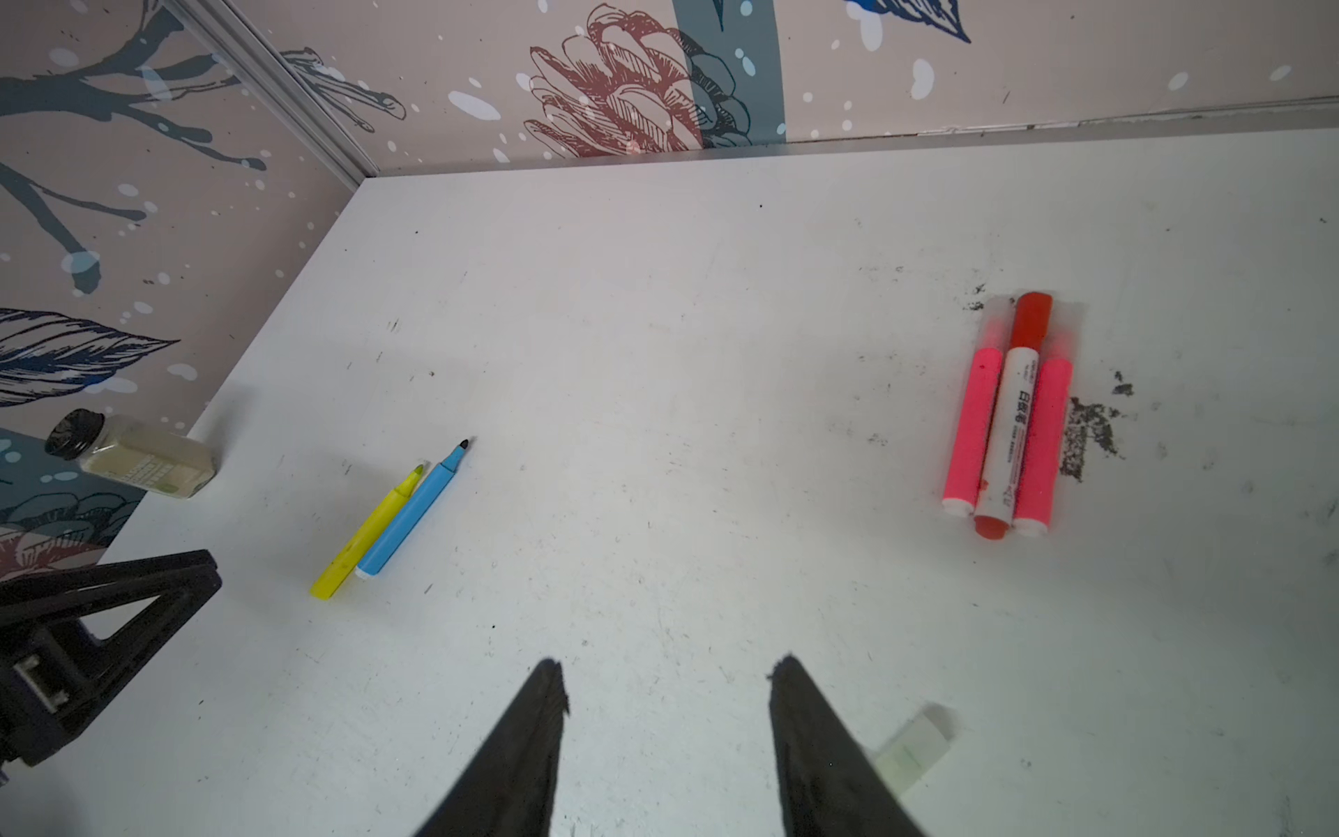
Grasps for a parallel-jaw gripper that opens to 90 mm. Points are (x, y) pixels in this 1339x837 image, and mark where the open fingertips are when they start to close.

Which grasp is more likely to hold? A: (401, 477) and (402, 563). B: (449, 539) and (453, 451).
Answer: A

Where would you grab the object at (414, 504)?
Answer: [[380, 492], [419, 552]]

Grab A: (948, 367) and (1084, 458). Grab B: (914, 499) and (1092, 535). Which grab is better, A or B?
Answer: A

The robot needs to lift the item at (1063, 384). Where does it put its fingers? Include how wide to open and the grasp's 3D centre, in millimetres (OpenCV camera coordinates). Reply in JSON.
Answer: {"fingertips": [[942, 395], [1086, 425]], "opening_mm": 70, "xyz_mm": [198, -1, 272]}

